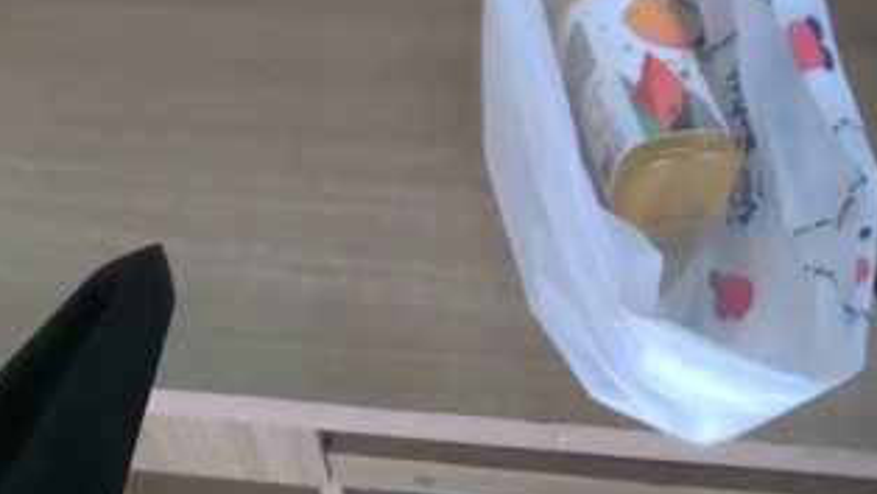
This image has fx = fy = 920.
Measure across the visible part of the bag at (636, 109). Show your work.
Actual size ≈ 16.5 cm
Endpoints: (488, 157), (837, 46)
Apparent size = √((837 − 488)² + (157 − 46)²) = 366 px
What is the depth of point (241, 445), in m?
0.51
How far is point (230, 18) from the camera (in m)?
0.56
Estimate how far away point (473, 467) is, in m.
0.51
